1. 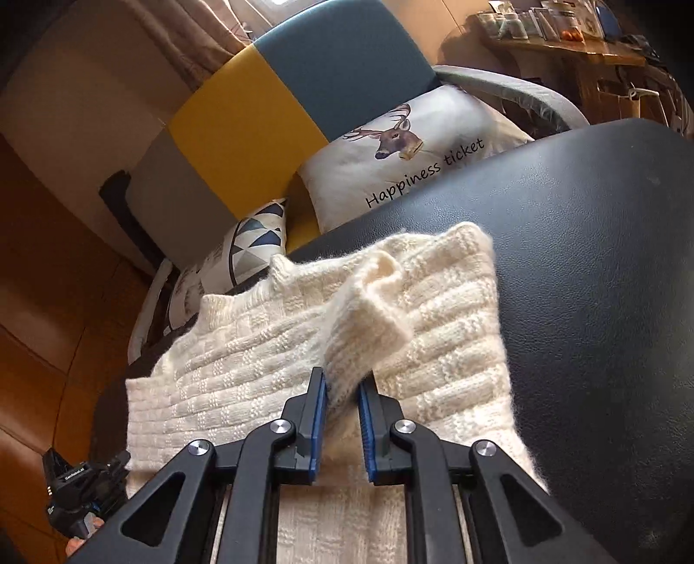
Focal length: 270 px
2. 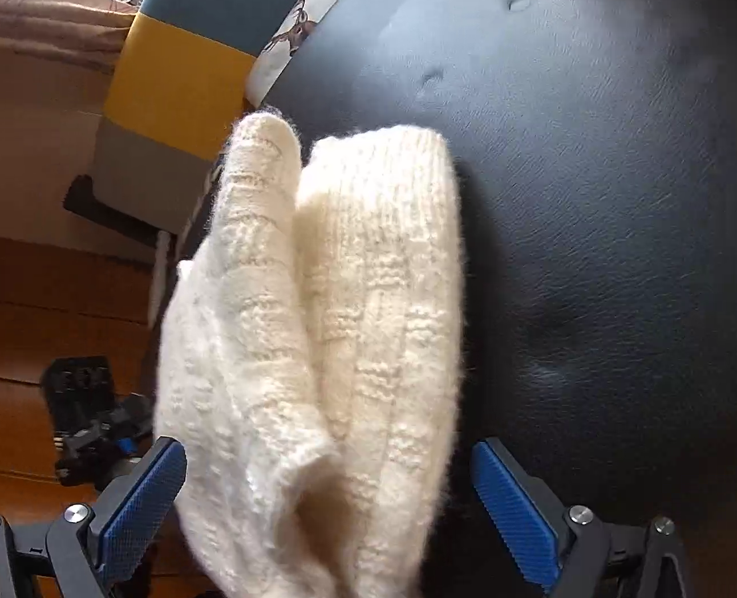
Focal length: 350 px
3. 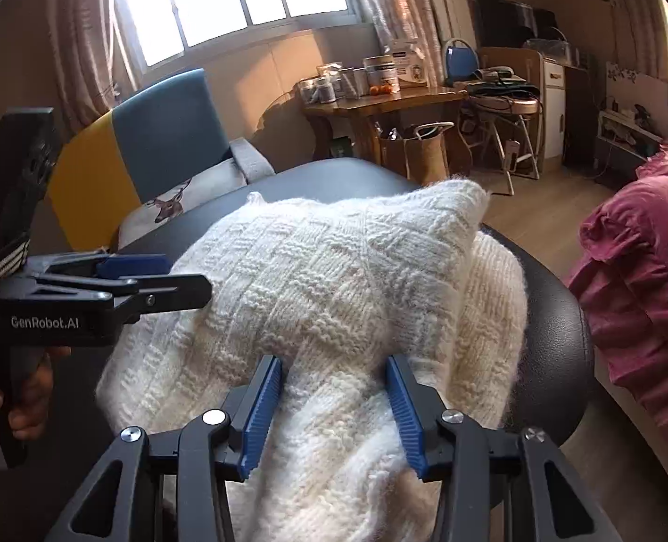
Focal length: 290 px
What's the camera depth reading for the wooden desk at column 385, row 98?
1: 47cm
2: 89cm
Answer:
2
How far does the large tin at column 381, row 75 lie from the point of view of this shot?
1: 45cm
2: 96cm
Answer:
2
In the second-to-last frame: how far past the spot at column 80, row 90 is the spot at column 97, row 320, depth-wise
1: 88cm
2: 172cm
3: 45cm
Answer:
3
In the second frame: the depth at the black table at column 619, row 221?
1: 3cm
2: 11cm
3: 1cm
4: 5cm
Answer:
2
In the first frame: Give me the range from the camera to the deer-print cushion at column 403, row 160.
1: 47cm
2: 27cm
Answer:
1
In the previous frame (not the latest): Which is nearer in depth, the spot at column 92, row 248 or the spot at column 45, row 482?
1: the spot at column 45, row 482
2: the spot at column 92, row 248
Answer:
1
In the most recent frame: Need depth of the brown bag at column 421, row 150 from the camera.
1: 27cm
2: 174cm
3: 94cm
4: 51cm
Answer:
3
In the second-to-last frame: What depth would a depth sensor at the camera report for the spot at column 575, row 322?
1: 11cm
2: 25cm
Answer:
1
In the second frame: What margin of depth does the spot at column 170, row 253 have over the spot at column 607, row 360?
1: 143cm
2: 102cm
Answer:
2
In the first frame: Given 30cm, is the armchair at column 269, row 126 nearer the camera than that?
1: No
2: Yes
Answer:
1
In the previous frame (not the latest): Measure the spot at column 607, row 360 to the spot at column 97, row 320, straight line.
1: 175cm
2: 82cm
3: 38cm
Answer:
1
